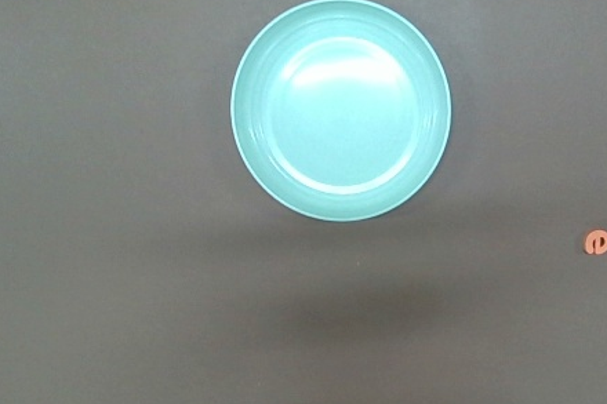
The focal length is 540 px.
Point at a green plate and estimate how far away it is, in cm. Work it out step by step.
Position in the image: (340, 109)
Opposite edges: (231, 109), (451, 109)
Size in the image = 451 - 231 = 220 px
True size ≈ 19.7 cm
Distance from the camera = focal length · true size / size in the image = 540 · 19.7 / 220 = 48.4 cm
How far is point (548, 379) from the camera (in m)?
0.563
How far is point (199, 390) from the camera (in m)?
0.559
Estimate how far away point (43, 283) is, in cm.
53.2
